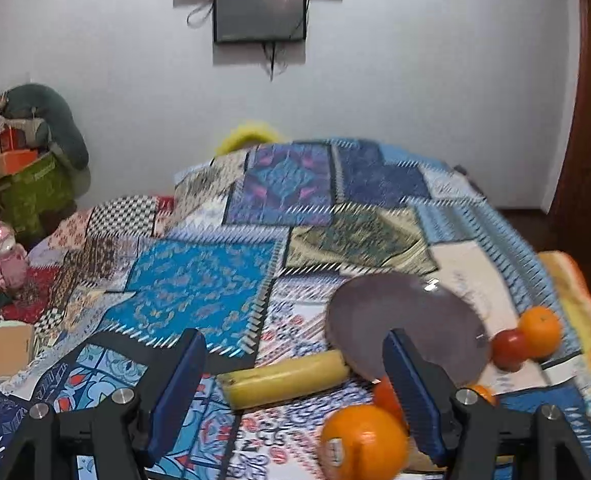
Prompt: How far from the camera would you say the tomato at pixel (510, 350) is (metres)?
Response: 0.263 metres.

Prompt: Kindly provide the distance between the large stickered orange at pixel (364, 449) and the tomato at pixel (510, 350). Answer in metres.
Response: 0.216 metres.

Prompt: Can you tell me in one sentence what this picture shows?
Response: Black gripper fingers reach over a surface covered with colorful patchwork cloth, where a dark round plate or lid, some orange and red fruit and a yellowish cylindrical object are lying.

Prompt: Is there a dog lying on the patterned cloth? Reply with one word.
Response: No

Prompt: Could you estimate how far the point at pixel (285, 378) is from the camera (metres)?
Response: 0.242 metres.

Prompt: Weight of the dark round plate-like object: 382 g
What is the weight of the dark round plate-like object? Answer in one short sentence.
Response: The dark round plate-like object weighs 382 g.

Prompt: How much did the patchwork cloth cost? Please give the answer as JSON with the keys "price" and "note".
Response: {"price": null, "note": "The photo can't show what the cloth cost."}

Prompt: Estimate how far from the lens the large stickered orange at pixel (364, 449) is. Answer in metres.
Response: 0.156 metres.

